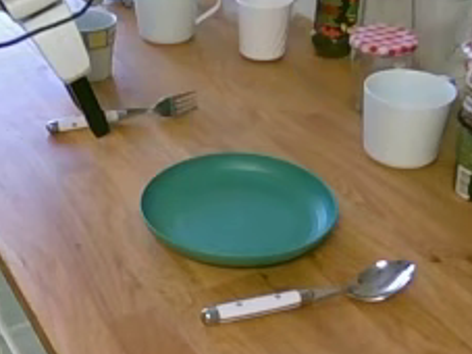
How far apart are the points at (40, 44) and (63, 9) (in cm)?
4.3
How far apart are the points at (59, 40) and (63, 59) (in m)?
0.020
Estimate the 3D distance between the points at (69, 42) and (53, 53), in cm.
2.0
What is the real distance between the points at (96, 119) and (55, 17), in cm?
14.6
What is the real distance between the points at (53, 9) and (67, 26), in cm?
2.3
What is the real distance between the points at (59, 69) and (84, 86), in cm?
6.4
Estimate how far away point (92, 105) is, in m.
0.917
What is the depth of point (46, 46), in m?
0.825
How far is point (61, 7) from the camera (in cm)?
82.3
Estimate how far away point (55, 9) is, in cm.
82.3
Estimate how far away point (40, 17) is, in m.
0.821
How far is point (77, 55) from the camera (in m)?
0.837
